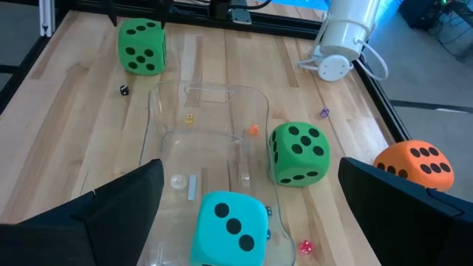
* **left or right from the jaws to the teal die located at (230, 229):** left
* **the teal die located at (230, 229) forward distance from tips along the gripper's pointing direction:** 0.110 m
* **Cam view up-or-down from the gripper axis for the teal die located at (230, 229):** down
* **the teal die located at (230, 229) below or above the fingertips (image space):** below
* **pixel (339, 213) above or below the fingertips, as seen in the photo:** below
